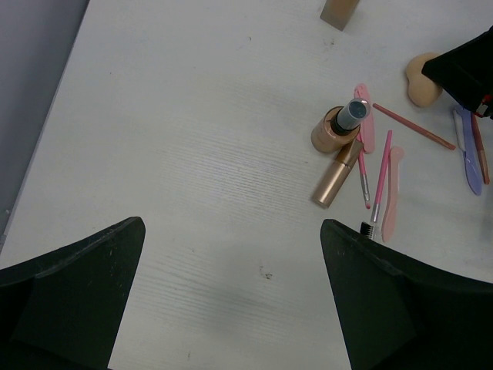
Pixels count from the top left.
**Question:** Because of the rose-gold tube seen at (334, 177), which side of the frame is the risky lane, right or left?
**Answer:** right

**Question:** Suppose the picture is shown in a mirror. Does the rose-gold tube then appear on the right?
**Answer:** no

